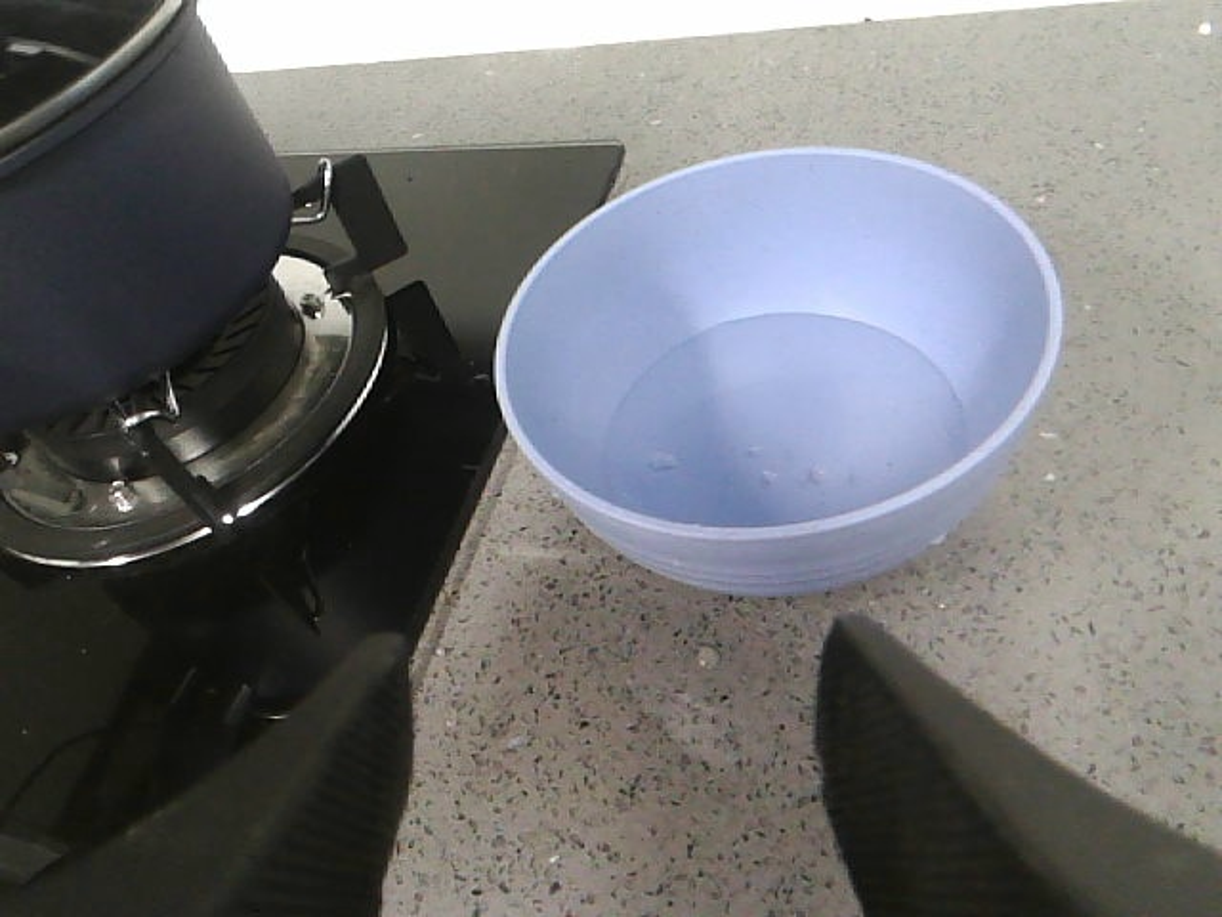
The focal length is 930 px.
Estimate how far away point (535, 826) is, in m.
0.250
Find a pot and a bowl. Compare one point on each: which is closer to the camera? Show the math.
Pot: pixel (146, 201), depth: about 27.4 cm
Bowl: pixel (774, 367), depth: about 31.9 cm
Depths: 27.4 < 31.9
Closer to the camera: pot
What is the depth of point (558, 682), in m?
0.275
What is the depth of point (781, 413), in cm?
31.1
